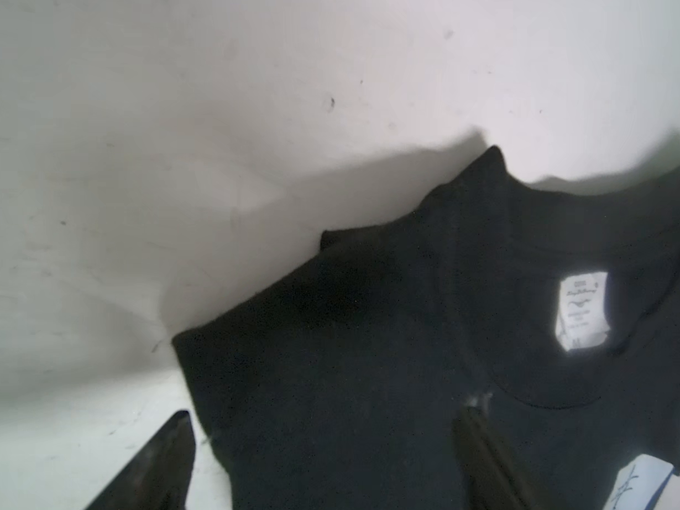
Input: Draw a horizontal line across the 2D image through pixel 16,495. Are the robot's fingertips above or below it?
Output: above
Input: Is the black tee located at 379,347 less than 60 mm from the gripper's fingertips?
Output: yes
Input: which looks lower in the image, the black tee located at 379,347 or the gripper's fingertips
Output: the gripper's fingertips
